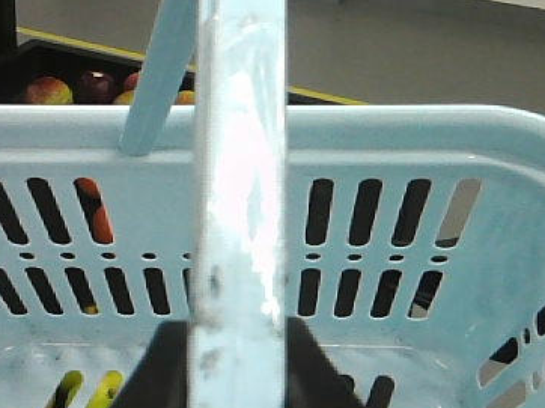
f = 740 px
[request] What is the distance between the camera and the surface at 83,220 in inches? No need to be exact.
[reply] I'd estimate 11 inches.
[request] What's the camera depth reading for the surface at 410,131 in inches? No need to be exact.
[reply] Roughly 9 inches from the viewpoint.
[request] Based on this photo, what's the distance between the surface at 70,70 and the surface at 294,173 in inches? No need to be exact.
[reply] Just about 43 inches.
